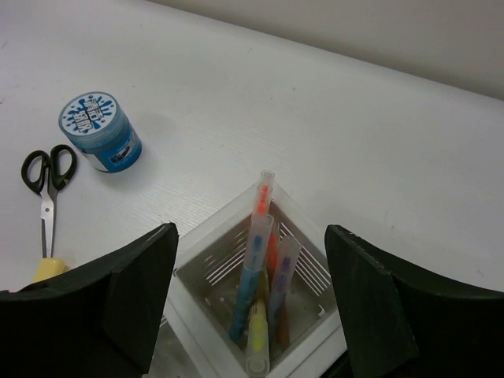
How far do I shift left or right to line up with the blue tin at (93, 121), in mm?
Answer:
My estimate is 163 mm to the left.
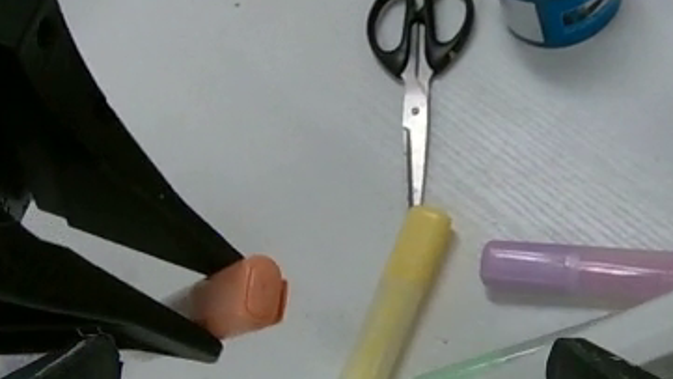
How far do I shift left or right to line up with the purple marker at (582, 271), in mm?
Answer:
My estimate is 115 mm to the right.
